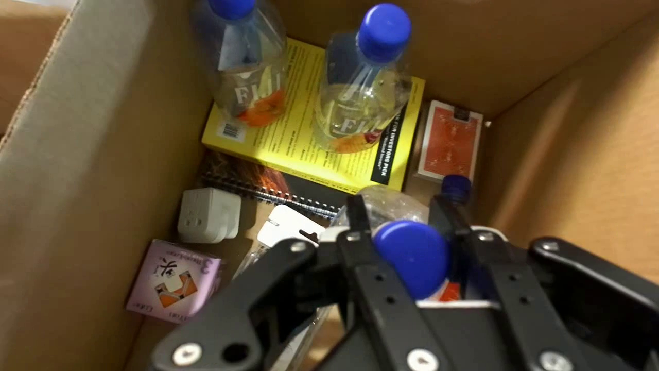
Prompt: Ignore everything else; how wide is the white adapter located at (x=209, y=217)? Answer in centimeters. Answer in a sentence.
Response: The physical width of the white adapter located at (x=209, y=217) comes out to 5.7 cm.

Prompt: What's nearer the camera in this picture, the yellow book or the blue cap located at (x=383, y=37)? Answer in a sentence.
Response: Of the yellow book and the blue cap located at (x=383, y=37), the camera is closer to the blue cap.

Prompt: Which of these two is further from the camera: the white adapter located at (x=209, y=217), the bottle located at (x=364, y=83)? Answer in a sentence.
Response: Between the white adapter located at (x=209, y=217) and the bottle located at (x=364, y=83), the one lying at greater depth is the white adapter.

